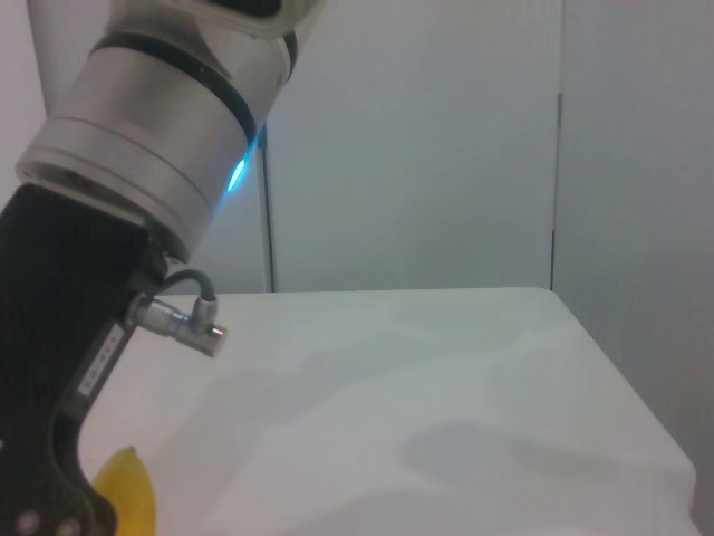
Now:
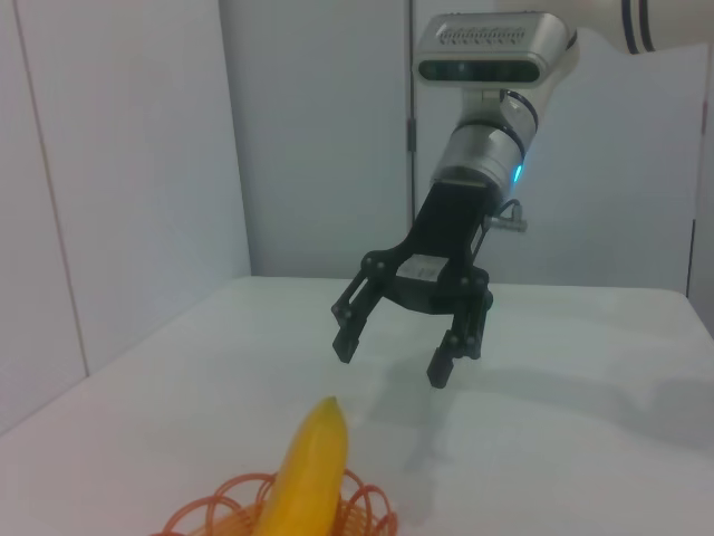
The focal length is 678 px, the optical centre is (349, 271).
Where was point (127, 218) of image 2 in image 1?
out of view
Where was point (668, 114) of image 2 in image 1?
[527, 106]
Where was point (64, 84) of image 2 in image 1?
out of view
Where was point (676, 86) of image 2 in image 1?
[533, 76]
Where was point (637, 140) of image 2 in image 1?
[498, 133]
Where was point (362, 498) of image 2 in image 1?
out of view
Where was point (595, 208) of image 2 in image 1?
[459, 206]
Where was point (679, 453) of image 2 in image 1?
[581, 472]
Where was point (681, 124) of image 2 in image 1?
[539, 116]
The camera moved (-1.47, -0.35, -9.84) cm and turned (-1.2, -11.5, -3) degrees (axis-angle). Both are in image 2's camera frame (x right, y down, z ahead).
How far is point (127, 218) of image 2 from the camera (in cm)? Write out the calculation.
Same point in image 1: out of view, so can't triangulate
Estimated depth ≈ 72.0 cm
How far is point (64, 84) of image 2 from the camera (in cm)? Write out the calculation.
Same point in image 1: out of view, so can't triangulate
Estimated depth ≈ 62.8 cm
